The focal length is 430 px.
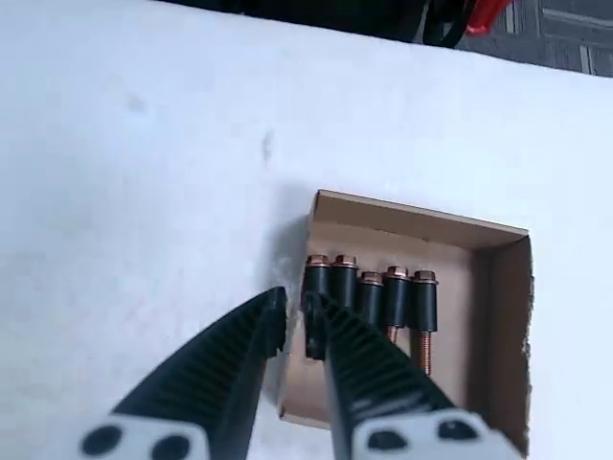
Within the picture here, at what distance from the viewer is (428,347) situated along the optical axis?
30.9 centimetres

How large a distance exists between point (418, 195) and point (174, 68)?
22.0 centimetres

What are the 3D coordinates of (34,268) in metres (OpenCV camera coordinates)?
(-0.198, 0.027, 0.303)

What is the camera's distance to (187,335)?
0.302 meters

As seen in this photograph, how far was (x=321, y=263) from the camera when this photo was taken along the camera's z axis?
0.986 feet

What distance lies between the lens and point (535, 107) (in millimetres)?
374

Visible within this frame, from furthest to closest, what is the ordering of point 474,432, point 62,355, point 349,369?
point 62,355
point 349,369
point 474,432

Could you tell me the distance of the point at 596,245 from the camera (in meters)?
0.349

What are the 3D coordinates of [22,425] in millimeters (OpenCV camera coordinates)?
(-193, 128, 281)

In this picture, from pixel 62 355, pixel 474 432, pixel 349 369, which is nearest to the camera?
pixel 474 432

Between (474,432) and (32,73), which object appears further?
(32,73)

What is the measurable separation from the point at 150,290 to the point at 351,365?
0.243 m

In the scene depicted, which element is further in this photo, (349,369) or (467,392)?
(467,392)

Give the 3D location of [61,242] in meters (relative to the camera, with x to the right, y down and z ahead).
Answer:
(-0.181, 0.009, 0.309)

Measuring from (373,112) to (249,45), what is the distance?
11.6cm

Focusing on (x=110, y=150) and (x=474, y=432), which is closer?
(x=474, y=432)

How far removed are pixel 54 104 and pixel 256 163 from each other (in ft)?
0.530

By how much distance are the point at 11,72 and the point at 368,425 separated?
39.4 centimetres

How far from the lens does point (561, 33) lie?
4.035 ft

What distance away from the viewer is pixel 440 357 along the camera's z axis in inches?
12.32

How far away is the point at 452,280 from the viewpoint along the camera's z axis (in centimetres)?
32.7

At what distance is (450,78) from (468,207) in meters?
0.115

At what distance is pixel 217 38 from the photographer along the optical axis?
0.358 m
